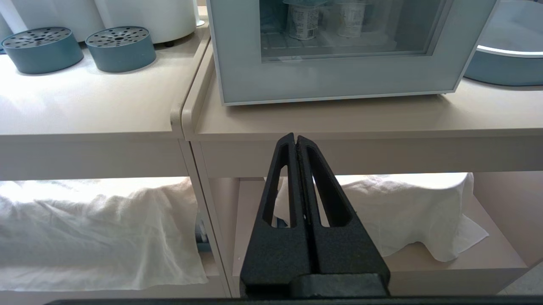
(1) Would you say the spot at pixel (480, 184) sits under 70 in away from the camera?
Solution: Yes
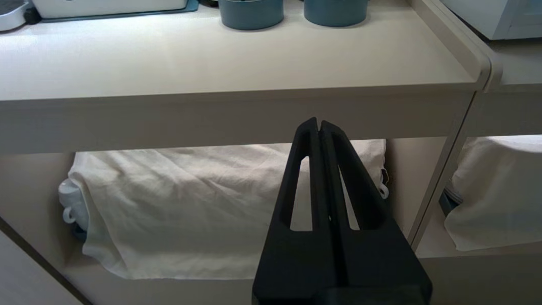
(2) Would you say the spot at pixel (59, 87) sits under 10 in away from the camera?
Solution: No
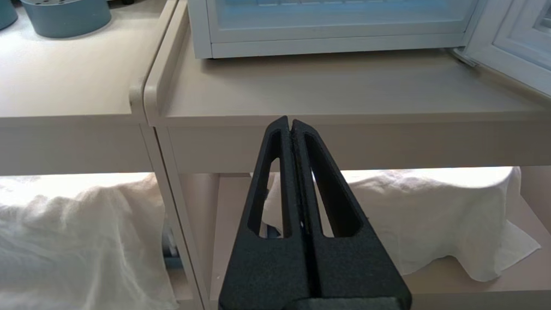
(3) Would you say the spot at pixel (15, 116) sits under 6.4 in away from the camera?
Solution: No
